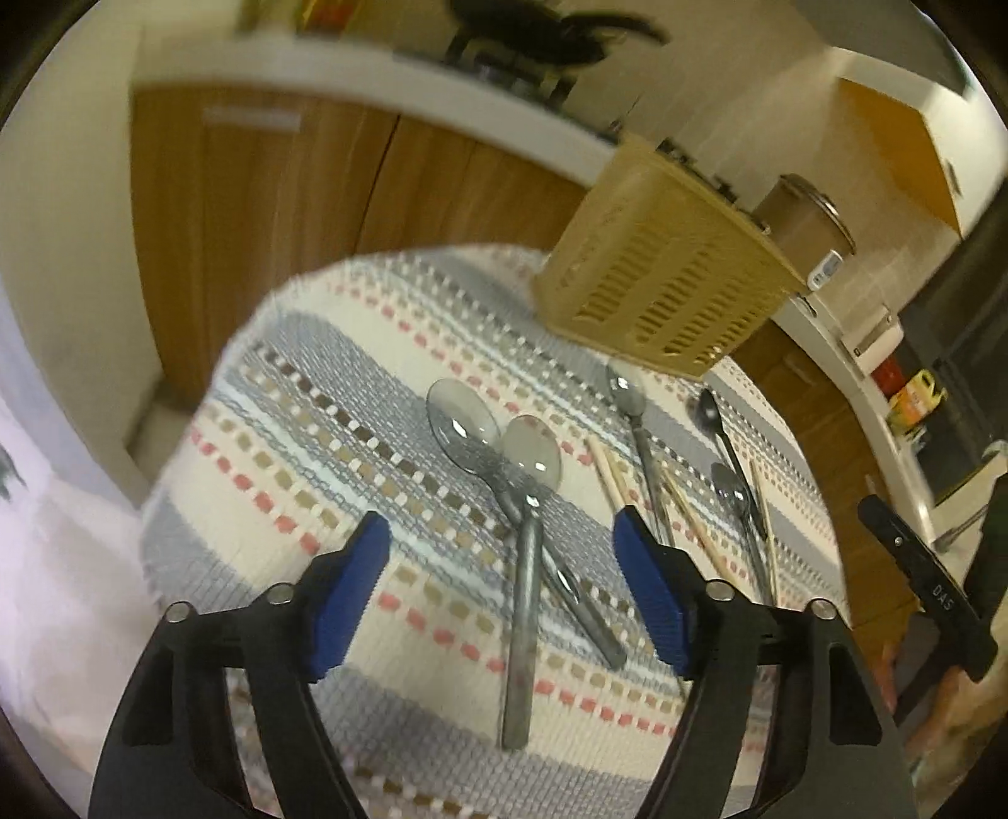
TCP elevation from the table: 54 mm
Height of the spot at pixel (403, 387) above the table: 0 mm
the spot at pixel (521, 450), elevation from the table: 0 mm
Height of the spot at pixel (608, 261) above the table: 70 mm
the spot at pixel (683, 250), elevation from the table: 108 mm
